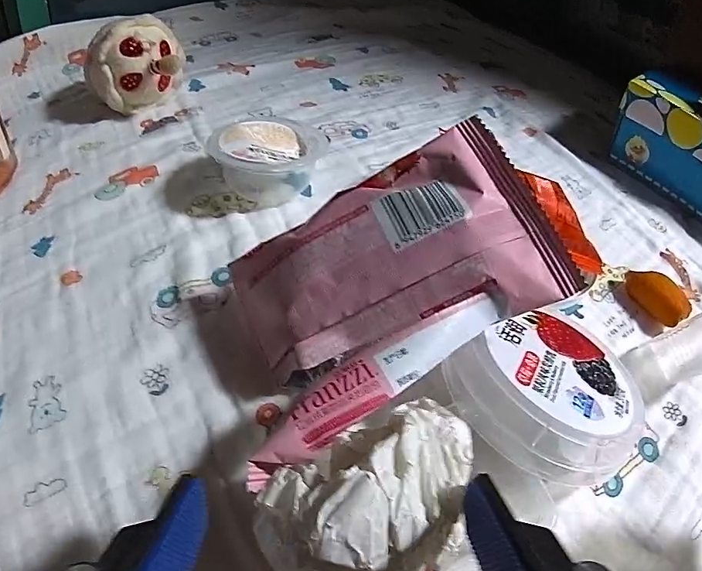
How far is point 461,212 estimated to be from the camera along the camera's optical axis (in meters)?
0.161

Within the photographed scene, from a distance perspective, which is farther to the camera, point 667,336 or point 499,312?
point 667,336

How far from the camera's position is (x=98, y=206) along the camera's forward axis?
10.61 inches

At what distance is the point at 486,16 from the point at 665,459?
29.39 inches

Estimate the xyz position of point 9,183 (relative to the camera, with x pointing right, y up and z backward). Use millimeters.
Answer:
(-255, 89, -290)

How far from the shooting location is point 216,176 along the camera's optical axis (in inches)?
11.52

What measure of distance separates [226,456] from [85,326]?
0.101m

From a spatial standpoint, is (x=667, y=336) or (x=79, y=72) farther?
(x=79, y=72)

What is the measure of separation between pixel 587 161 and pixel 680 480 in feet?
0.916

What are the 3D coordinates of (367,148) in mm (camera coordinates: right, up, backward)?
(12, 98, -332)

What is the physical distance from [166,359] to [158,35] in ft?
0.921

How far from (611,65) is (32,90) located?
0.734 metres

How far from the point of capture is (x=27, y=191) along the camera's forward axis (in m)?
0.282

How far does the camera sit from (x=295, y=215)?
273 mm

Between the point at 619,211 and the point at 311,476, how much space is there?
0.313 metres

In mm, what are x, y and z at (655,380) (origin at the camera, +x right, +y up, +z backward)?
(162, -43, -212)

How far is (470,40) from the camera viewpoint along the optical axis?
574 mm

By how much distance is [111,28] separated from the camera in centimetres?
30.8

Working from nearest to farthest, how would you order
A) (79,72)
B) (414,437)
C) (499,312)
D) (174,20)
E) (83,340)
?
(414,437) < (499,312) < (83,340) < (79,72) < (174,20)

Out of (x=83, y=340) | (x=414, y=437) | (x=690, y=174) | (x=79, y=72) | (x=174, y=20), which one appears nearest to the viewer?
(x=414, y=437)

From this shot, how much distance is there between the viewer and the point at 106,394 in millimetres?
182

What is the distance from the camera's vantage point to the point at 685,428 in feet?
0.627

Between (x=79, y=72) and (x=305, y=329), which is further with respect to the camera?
(x=79, y=72)
